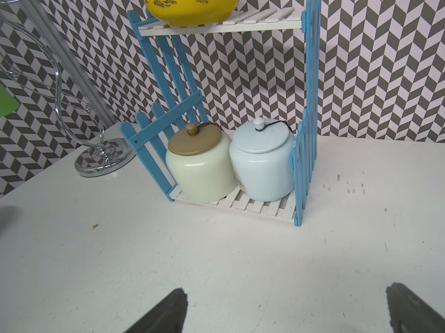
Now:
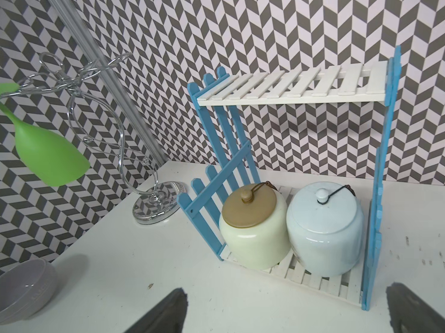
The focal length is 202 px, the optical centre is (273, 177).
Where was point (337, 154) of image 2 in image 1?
[286, 112]
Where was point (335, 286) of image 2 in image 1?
[274, 208]
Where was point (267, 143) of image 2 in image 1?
[222, 102]
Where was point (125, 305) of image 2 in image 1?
[66, 244]
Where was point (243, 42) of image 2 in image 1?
out of view
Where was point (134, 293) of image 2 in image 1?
[76, 233]
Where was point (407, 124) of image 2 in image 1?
[342, 81]
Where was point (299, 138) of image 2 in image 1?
[251, 96]
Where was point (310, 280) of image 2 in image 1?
[253, 206]
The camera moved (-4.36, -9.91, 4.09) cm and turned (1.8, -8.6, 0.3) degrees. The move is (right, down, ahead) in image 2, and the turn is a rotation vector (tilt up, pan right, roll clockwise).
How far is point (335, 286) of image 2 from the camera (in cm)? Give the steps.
Match in image 1: (274, 208)
Lens distortion: small, but non-square pixels can throw off triangulation
Estimated depth: about 34.2 cm
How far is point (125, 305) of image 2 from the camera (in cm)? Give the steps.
Match in image 1: (66, 244)
Lens distortion: small, but non-square pixels can throw off triangulation
Estimated depth: about 38.7 cm
